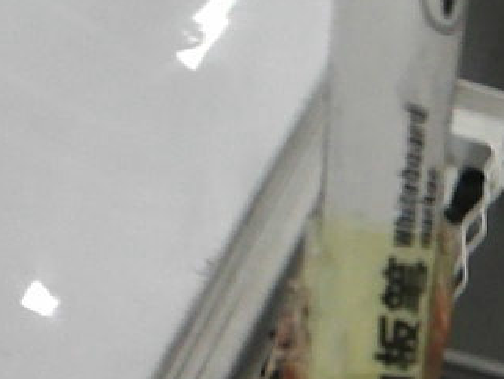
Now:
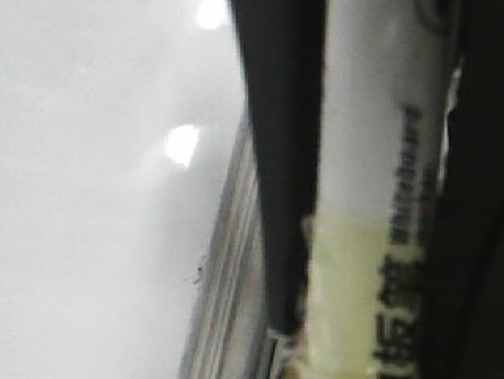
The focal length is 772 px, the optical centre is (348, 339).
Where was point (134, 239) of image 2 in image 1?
[148, 211]
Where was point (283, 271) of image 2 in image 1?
moved
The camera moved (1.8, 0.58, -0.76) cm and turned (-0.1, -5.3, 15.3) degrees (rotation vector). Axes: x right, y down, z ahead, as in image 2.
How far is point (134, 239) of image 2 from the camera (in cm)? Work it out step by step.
Match in image 1: (148, 211)
Lens distortion: small
With the camera's turn undone = (148, 211) rotated by (0.1, 5.3, -15.3) degrees = (196, 259)
Shift in x = 196 - 134 = 62 px
Pixels from centre = 196 - 348 = -152 px
Depth = (focal length · move right - pixels from centre · move ahead) / shift = (772 · 1.8 - (-152) · (-0.76)) / 62 = (1389.6 - 115.52) / 62 = 1274.08 / 62 = 20.5 cm
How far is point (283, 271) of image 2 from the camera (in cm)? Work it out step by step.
Match in image 1: it moved, so can't triangulate
Depth by eye ≈ 10.5 cm
